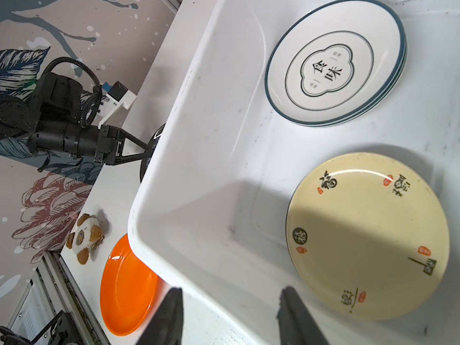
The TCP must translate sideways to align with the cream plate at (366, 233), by 0.141 m to the right.
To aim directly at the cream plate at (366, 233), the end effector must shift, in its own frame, down.
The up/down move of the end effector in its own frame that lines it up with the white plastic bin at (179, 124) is 0.040 m down.
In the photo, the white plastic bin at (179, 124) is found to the left of the gripper.
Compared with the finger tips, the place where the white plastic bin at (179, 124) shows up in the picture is higher.
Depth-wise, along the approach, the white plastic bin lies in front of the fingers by 0.240 m.
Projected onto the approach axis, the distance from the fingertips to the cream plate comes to 0.147 m.
